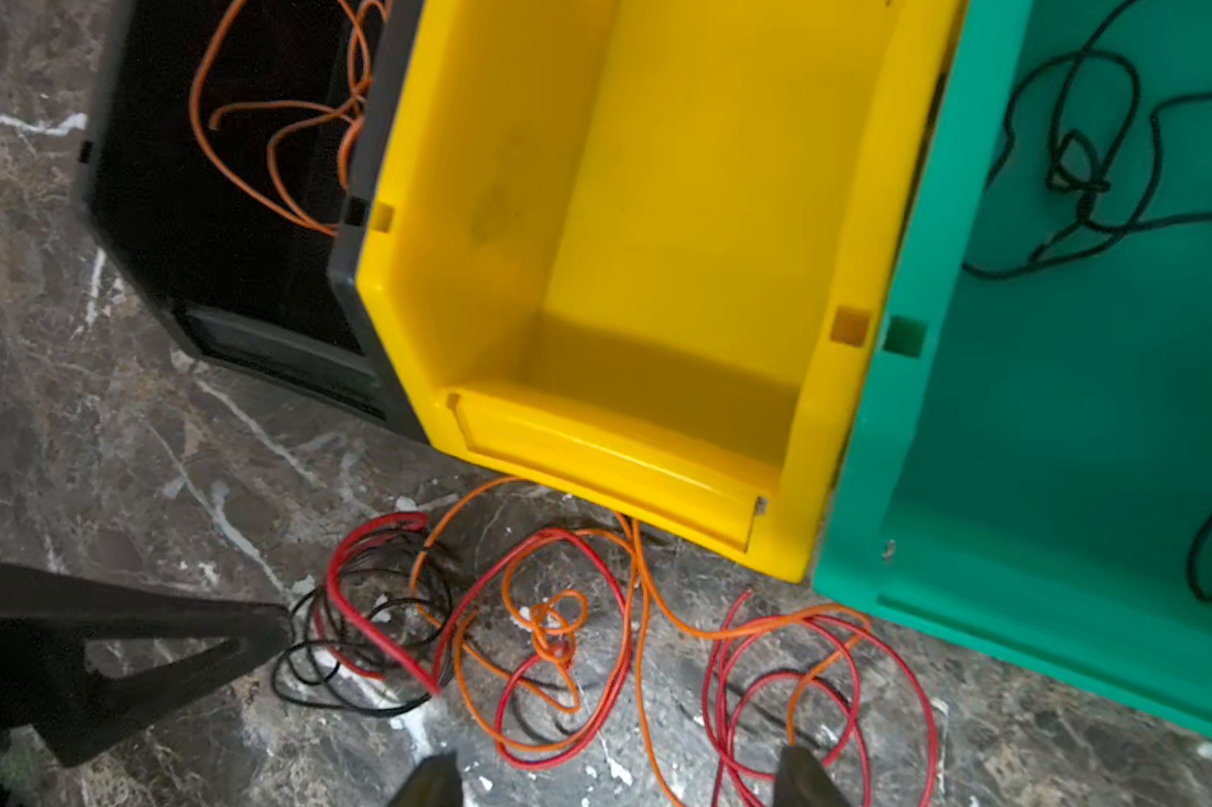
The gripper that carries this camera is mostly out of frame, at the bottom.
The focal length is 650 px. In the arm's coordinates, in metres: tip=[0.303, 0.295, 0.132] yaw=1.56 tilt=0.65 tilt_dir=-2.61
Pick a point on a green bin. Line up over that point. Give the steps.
Green bin: pixel (1066, 394)
Spot straight below the gripper: (748, 617)
Gap right in the image ≈ 0.086 m
Gap up in the image ≈ 0.061 m
Image right, in the arm's axes = (cos(yaw), sin(yaw)) = (cos(1.56), sin(1.56)) = (0.011, 1.000)
Image up, in the arm's axes = (-sin(yaw), cos(yaw)) = (-1.000, 0.011)
Move = gap right × image right + gap up × image up = 0.086 × (0.011, 1.000) + 0.061 × (-1.000, 0.011) = (-0.060, 0.087) m
Target = tip + move = (0.303, 0.295) + (-0.060, 0.087) = (0.243, 0.382) m
Length of the move = √((-0.060)² + 0.087²) = 0.106 m
Lined up before moving (within 0.02 m)? 0.106 ≥ 0.02, so no
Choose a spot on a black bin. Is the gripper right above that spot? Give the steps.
Black bin: pixel (246, 282)
Spot straight below the gripper: (748, 617)
Gap right in the image ≈ -0.190 m
Gap up in the image ≈ 0.113 m
Image right, in the arm's axes = (cos(yaw), sin(yaw)) = (cos(1.56), sin(1.56)) = (0.011, 1.000)
Image up, in the arm's axes = (-sin(yaw), cos(yaw)) = (-1.000, 0.011)
Move = gap right × image right + gap up × image up = -0.190 × (0.011, 1.000) + 0.113 × (-1.000, 0.011) = (-0.115, -0.189) m
Target = tip + move = (0.303, 0.295) + (-0.115, -0.189) = (0.188, 0.106) m
Length of the move = √((-0.115)² + (-0.189)²) = 0.221 m
Lined up (within 0.02 m)? 0.221 ≥ 0.02, so no
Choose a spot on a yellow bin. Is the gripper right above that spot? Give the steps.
Yellow bin: pixel (691, 7)
Spot straight below the gripper: (748, 617)
Gap right in the image ≈ -0.014 m
Gap up in the image ≈ 0.186 m
Image right, in the arm's axes = (cos(yaw), sin(yaw)) = (cos(1.56), sin(1.56)) = (0.011, 1.000)
Image up, in the arm's axes = (-sin(yaw), cos(yaw)) = (-1.000, 0.011)
Move = gap right × image right + gap up × image up = -0.014 × (0.011, 1.000) + 0.186 × (-1.000, 0.011) = (-0.186, -0.012) m
Target = tip + move = (0.303, 0.295) + (-0.186, -0.012) = (0.117, 0.283) m
Length of the move = √((-0.186)² + (-0.012)²) = 0.186 m
Lined up (within 0.02 m)? 0.186 ≥ 0.02, so no
